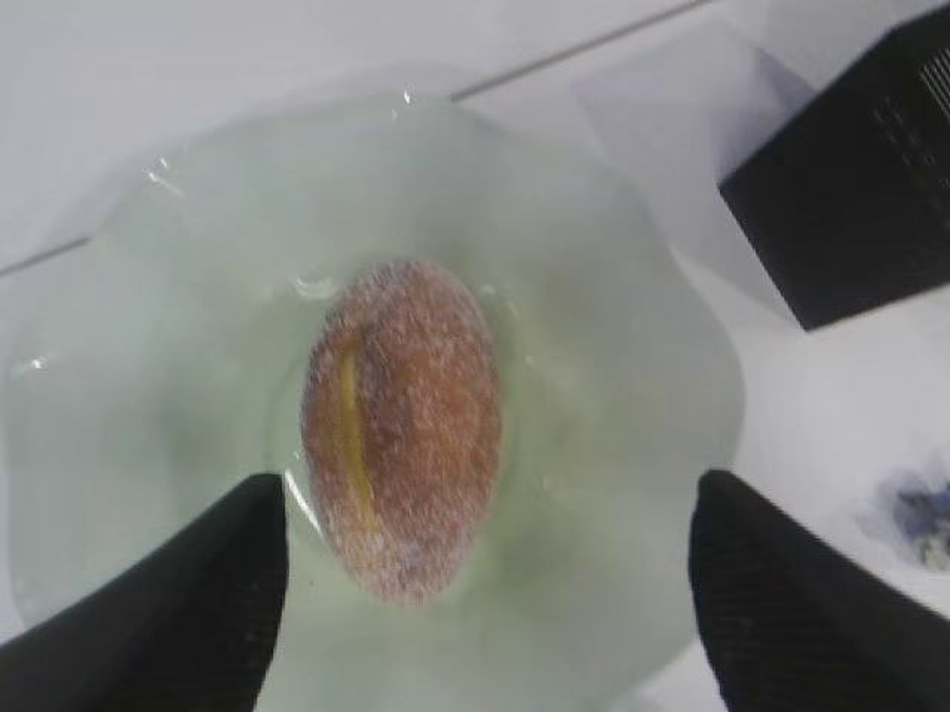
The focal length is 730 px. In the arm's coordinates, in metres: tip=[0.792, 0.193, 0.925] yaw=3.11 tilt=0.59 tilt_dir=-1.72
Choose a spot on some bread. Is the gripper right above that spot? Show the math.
Bread: at (401, 393)
Going straight down, the gripper lands at: (459, 510)
Offset right in the image ~ -0.018 m
Offset up in the image ~ 0.032 m
Image right, in the arm's axes = (cos(yaw), sin(yaw)) = (cos(3.11), sin(3.11)) = (-1.000, 0.032)
Image up, in the arm's axes = (-sin(yaw), cos(yaw)) = (-0.032, -1.000)
Move = offset right * image right + offset up * image up = -0.018 * (-1.000, 0.032) + 0.032 * (-0.032, -1.000) = (0.017, -0.033) m
New position = tip + move = (0.792, 0.193) + (0.017, -0.033) = (0.809, 0.160) m
Length of the move = sqrt(0.017**2 + (-0.033)**2) = 0.037 m
Lined up (within 0.02 m)? 0.037 >= 0.02, so no
